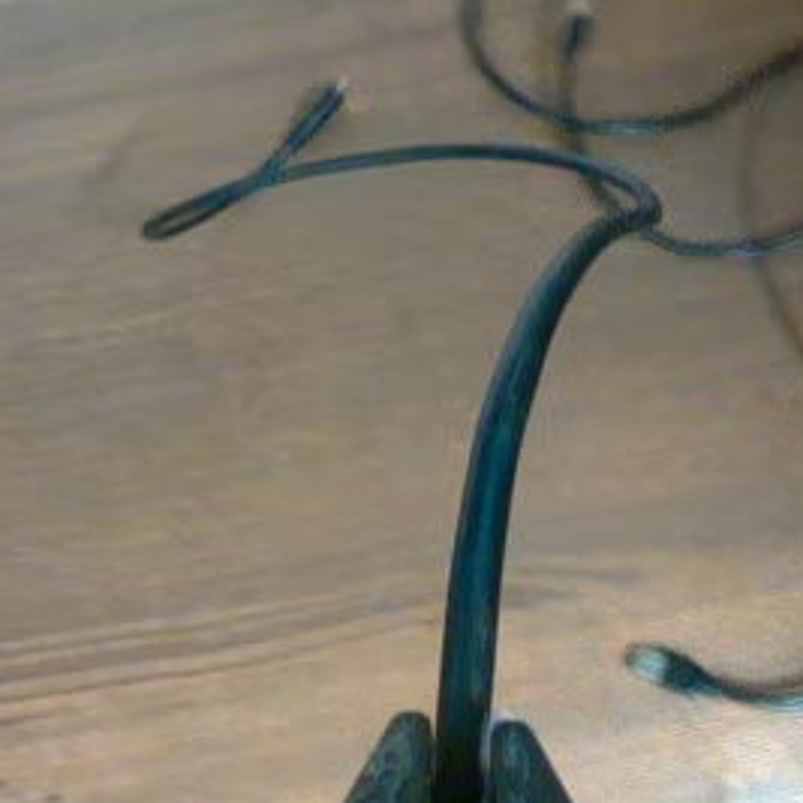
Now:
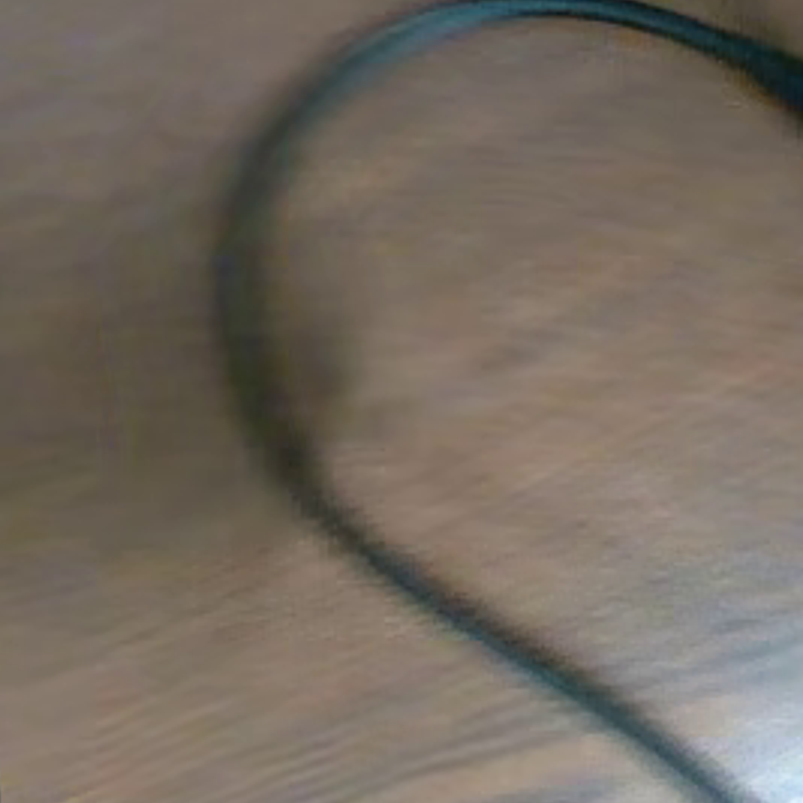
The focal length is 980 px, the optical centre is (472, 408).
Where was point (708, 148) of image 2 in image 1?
[738, 330]
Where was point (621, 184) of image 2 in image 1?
[697, 336]
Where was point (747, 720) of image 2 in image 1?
[703, 565]
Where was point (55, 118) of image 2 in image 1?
[469, 255]
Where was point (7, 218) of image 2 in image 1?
[442, 290]
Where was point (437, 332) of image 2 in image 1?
[608, 377]
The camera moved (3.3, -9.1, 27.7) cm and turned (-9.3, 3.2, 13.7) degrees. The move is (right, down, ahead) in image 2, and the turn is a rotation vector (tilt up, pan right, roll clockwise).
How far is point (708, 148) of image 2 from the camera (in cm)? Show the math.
Match in image 1: (738, 330)
Lens distortion: small
Without the rotation = (738, 330) rotated by (9.3, -3.2, -13.7) degrees = (642, 114)
Parallax in x = 642 − 708 = -66 px
Pixels from centre = 642 − 472 = 170 px
Depth = (focal length × move right − pixels from centre × move ahead) ÷ parallax = (980 × 3.3 − 170 × 27.7) ÷ (-66) = (3234 − 4709) ÷ (-66) = -1475 ÷ (-66) = 22.3 cm
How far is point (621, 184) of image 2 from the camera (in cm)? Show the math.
Match in image 1: (697, 336)
Lens distortion: small
Without the rotation = (697, 336) rotated by (9.3, -3.2, -13.7) degrees = (603, 129)
Parallax in y = 129 − 184 = -55 px
Pixels from centre = 129 − 408 = -279 px
Depth = (focal length × move down − pixels from centre × move ahead) ÷ parallax = (980 × (-9.1) − (-279) × 27.7) ÷ (-55) = (-8918 − (-7728.3)) ÷ (-55) = -1189.7 ÷ (-55) = 21.6 cm
